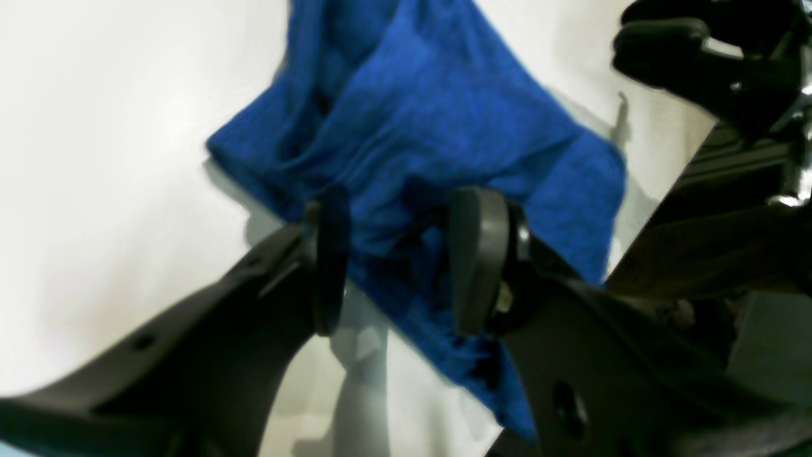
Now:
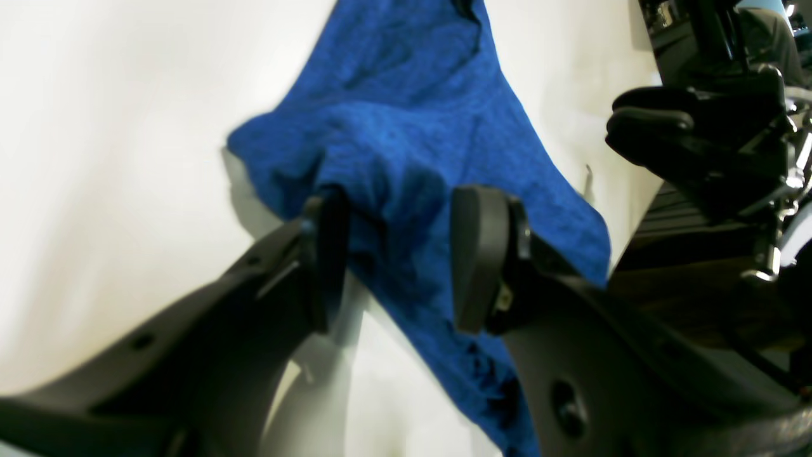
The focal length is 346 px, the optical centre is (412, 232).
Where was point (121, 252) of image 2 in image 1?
[26, 250]
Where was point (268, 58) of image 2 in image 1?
[163, 34]
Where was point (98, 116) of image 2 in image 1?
out of view
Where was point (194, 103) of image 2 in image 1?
[84, 94]
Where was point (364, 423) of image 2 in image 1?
[314, 400]
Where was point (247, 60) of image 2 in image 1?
[139, 40]
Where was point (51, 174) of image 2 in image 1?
out of view
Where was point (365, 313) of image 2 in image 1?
hidden
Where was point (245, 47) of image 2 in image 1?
[135, 26]
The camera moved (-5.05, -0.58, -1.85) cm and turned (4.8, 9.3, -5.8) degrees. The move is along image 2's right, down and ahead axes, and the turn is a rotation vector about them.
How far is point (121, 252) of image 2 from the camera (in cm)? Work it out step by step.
Same point in image 1: (26, 250)
Lens distortion: too large to triangulate
Depth by eye ≈ 10.5 cm
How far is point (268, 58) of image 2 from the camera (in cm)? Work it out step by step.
Same point in image 1: (163, 34)
Lens distortion: small
Corrected for the turn = (163, 34) rotated by (-4.8, -9.3, 5.8) degrees = (105, 18)
Parallax in x = 105 - 268 = -163 px
Pixels from centre = 105 - 412 = -307 px
Depth = (focal length · move right - pixels from centre · move ahead) / parallax = (346 · (-5.05) - (-307) · (-1.85)) / (-163) = (-1747.3 - 567.95) / (-163) = -2315.25 / (-163) = 14.2 cm
